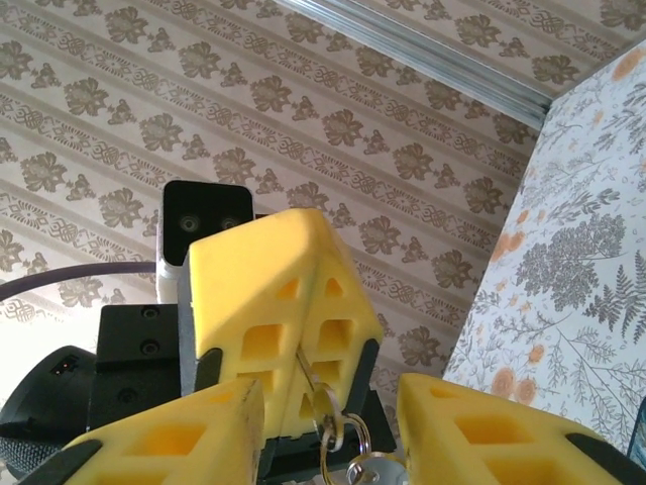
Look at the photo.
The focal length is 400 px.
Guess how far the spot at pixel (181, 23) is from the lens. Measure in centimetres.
The spot at pixel (181, 23) sits about 67.6 cm away.

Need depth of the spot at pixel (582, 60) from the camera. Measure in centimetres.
57.4 cm, roughly.

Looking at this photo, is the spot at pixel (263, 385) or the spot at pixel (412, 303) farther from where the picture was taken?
The spot at pixel (412, 303) is the farther one.

